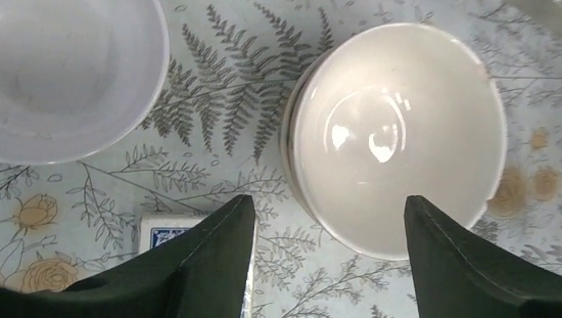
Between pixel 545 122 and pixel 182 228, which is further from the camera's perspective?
pixel 545 122

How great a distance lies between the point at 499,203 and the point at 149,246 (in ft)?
0.84

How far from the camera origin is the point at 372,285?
0.31 m

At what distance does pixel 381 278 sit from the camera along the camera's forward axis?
0.31m

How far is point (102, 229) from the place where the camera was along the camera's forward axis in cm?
26.7

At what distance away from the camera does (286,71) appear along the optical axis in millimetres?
286

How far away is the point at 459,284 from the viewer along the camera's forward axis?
0.273 feet

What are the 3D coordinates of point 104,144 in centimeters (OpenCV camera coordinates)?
(-8.0, -0.7, 21.3)

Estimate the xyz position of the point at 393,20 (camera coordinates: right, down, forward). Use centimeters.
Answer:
(8.0, -9.8, 30.1)

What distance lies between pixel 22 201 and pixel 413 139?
0.746 feet

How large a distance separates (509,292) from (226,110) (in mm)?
232

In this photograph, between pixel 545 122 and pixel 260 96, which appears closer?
pixel 260 96

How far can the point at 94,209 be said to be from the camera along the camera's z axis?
0.872ft

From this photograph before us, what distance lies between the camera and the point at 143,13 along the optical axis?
0.739ft

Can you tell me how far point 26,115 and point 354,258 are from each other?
213mm

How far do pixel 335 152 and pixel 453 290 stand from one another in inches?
7.60

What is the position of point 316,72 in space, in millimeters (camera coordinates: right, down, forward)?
(17, -41, 204)

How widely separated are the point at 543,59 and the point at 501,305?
344 mm

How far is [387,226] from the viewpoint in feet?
0.79

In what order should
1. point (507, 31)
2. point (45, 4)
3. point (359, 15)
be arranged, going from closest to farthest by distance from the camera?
point (45, 4) → point (359, 15) → point (507, 31)

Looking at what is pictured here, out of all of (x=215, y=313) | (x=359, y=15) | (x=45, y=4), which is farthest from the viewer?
(x=359, y=15)

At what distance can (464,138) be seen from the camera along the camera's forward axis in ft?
0.79
